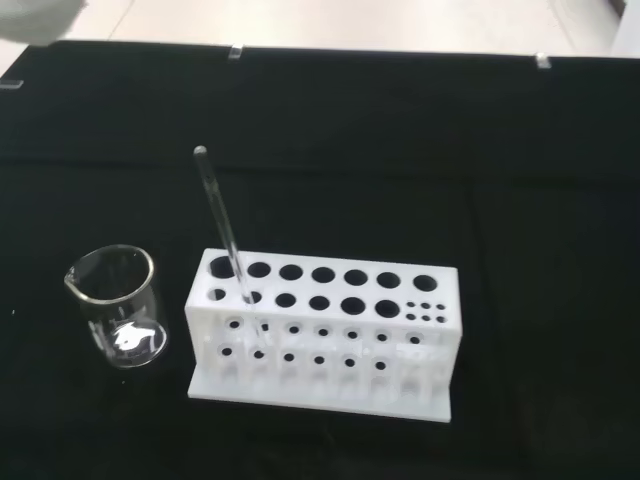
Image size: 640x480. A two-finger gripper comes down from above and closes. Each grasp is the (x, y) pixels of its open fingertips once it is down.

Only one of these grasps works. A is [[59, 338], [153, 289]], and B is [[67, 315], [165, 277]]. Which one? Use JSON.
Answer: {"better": "B", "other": "finger_hits_object"}

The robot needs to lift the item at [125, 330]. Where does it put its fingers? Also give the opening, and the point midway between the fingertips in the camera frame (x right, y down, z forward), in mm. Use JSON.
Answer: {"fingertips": [[64, 313], [168, 279]], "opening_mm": 90, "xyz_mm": [-180, 49, 542]}

